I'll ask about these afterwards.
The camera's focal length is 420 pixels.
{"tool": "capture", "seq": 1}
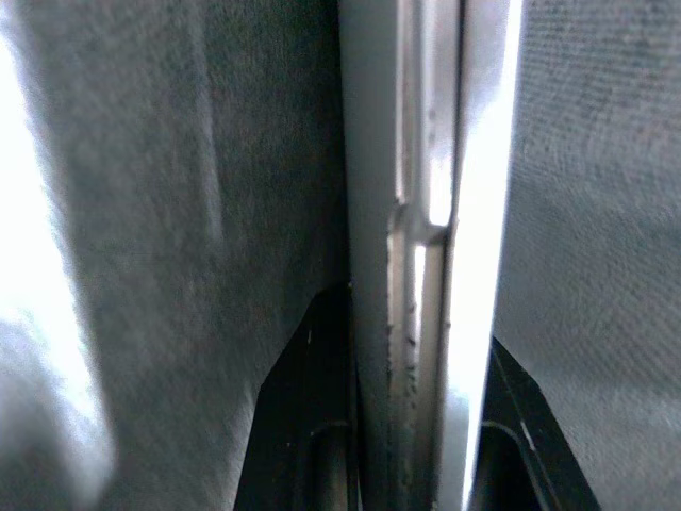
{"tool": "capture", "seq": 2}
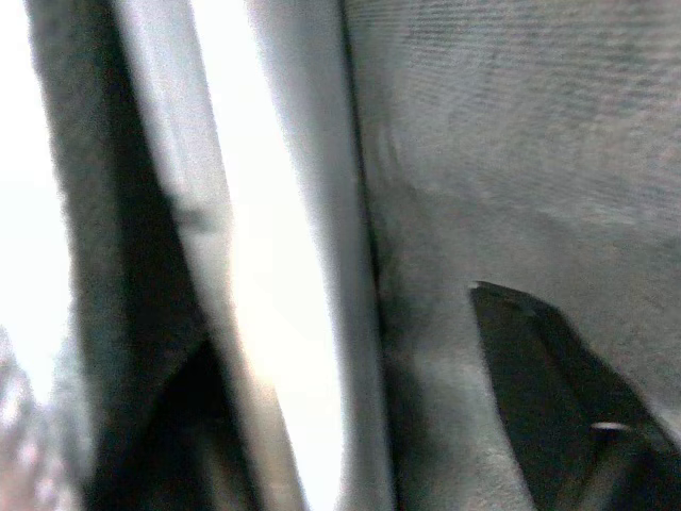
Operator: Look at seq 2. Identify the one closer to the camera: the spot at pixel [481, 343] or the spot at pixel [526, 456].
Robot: the spot at pixel [526, 456]
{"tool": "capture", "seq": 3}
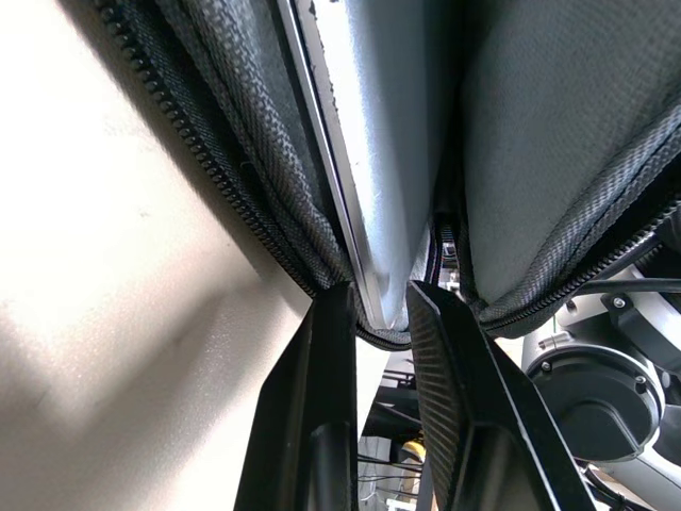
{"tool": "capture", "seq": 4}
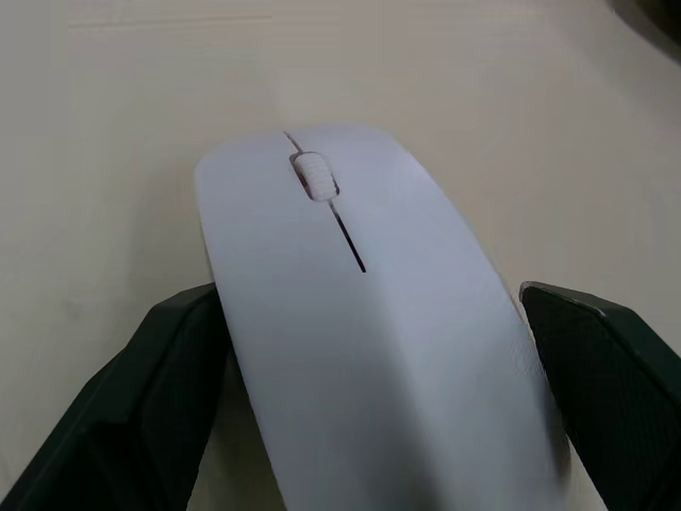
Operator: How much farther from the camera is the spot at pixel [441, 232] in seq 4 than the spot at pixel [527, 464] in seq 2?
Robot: 2.1 centimeters
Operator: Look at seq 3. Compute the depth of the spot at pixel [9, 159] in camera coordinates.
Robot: 5.6 centimeters
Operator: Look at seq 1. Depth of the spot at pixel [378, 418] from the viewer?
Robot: 6.2 centimeters
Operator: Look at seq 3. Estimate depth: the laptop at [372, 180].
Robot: 8.5 centimeters
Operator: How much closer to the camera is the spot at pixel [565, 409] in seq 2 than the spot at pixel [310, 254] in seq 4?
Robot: 2.2 centimeters
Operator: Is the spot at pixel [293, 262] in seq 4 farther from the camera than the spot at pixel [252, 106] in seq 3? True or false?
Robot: true
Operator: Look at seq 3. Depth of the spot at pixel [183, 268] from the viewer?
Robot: 8.6 centimeters
